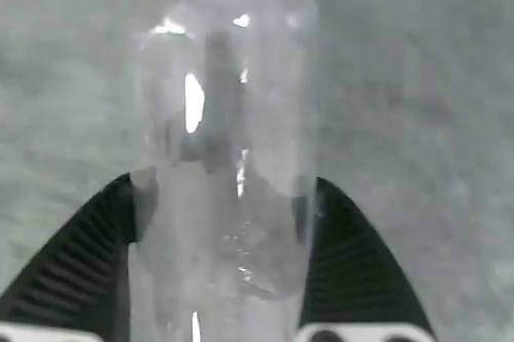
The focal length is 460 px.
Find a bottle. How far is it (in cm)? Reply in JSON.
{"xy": [223, 20], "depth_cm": 10.7}
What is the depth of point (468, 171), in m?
0.128
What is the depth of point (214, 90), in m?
0.113
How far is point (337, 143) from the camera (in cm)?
12.4
